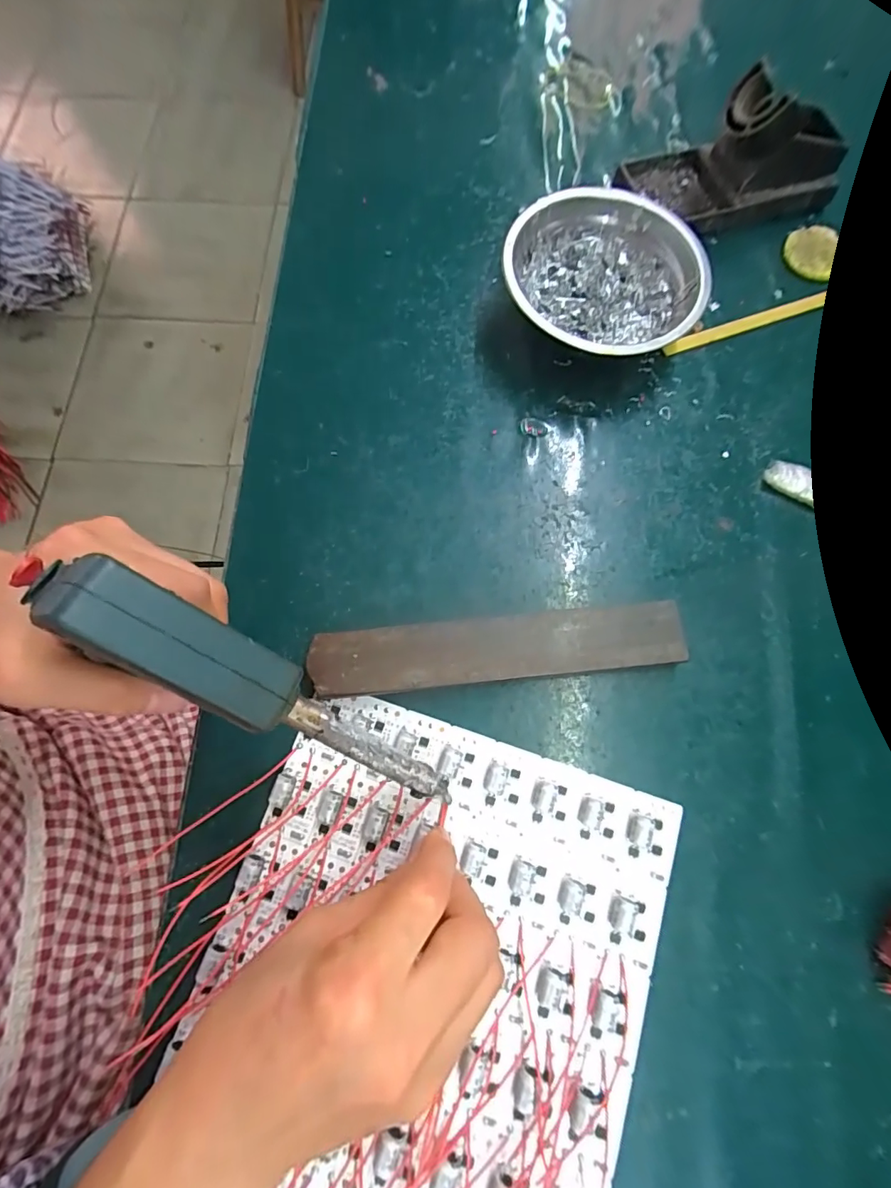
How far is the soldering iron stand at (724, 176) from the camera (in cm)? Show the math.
Edge pixels: (612, 184), (846, 146)
True span: about 16.1 cm
Span in the image = sqrt((846 - 612)^2 + (184 - 146)^2) = 237 px
Focal length: about 490 px
Depth = focal length * true span / span in the image = 490 * 16.1 / 237 = 33.3 cm
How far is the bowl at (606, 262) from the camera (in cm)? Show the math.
Edge pixels: (502, 274), (712, 275)
True span: about 13.6 cm
Span in the image = sqrt((712 - 502)^2 + (275 - 274)^2) = 210 px
Depth = focal length * true span / span in the image = 490 * 13.6 / 210 = 31.7 cm
